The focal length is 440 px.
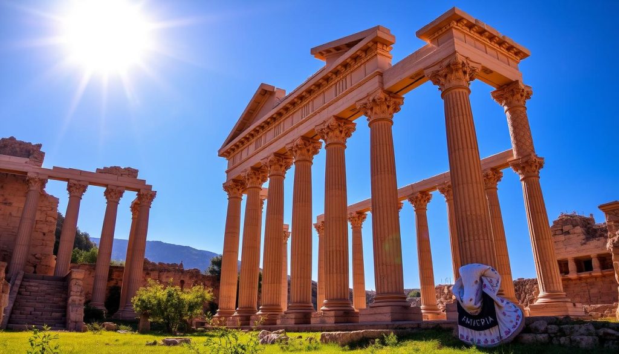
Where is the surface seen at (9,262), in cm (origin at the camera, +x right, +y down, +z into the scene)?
(-2794, 799, 4069)

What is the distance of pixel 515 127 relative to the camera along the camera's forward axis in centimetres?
2230

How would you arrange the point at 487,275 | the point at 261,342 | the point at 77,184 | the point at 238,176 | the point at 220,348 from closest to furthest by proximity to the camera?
the point at 220,348 < the point at 487,275 < the point at 261,342 < the point at 238,176 < the point at 77,184

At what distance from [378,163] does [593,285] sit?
27.1m

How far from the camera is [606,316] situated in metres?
27.1

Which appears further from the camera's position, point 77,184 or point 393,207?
point 77,184

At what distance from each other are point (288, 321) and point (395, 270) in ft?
23.1

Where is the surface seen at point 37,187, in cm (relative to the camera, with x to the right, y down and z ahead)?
(-2499, 94, 4009)

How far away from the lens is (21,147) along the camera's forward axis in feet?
154

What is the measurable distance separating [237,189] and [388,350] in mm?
24066

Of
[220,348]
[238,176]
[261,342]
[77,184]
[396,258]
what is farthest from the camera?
[77,184]

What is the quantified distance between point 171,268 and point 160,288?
25756 millimetres

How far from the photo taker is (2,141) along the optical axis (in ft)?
152

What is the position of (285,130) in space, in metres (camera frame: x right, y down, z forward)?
(-1.56, -3.03, 28.48)

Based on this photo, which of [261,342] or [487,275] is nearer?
[487,275]

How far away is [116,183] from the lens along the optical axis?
42.9 meters

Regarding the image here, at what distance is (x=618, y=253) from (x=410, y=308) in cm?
884

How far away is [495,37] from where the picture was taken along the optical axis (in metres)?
20.5

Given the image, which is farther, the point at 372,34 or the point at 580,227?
the point at 580,227

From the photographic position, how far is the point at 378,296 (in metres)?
18.8

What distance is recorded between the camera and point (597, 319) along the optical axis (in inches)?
799

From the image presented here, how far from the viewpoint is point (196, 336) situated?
21734mm

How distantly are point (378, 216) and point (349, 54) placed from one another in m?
8.96
